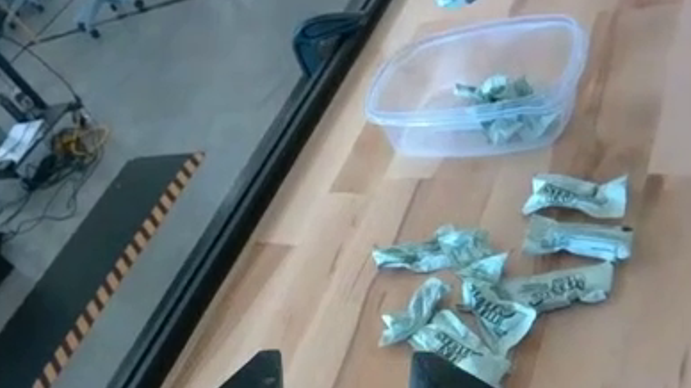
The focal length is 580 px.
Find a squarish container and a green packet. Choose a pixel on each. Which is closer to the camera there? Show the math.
Squarish container: pixel (522, 47), depth ≈ 43.1 cm
Green packet: pixel (549, 291), depth ≈ 31.1 cm
Depths: 31.1 < 43.1
Closer to the camera: green packet
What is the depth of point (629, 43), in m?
0.40
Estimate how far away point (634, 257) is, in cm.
30.5
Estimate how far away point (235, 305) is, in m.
0.43
